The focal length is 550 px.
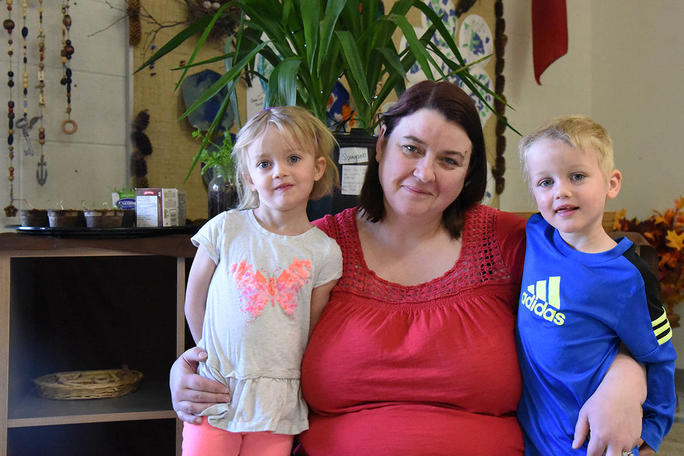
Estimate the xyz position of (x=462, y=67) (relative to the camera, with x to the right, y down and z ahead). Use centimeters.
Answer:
(33, -44, 152)

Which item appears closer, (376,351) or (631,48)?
(376,351)

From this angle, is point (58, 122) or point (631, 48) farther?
point (631, 48)

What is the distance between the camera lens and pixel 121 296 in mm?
1967

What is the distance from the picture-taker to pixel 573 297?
1.04 m

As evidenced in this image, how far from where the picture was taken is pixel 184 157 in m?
2.16

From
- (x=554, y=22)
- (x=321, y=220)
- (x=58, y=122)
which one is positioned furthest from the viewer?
(x=554, y=22)

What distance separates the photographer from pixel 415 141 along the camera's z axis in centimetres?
122

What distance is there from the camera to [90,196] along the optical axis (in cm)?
204

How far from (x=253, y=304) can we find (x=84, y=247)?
0.61m

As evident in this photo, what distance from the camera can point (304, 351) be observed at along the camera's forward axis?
1229 mm

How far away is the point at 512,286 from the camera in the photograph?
4.16ft

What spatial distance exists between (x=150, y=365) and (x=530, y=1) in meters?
2.77

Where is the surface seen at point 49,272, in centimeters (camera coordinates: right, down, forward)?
(-98, 15, 183)

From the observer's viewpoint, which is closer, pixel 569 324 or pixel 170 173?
pixel 569 324

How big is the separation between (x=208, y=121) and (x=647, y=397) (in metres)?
1.76

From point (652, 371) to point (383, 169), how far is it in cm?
69

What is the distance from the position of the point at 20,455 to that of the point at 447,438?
1259 millimetres

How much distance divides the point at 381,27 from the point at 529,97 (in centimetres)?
189

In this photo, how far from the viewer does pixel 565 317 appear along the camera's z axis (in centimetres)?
105

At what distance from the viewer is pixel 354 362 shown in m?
1.15

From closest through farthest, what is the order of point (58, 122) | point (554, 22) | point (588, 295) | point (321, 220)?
point (588, 295)
point (321, 220)
point (58, 122)
point (554, 22)

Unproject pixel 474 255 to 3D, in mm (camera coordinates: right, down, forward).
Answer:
(308, 64, 1277)
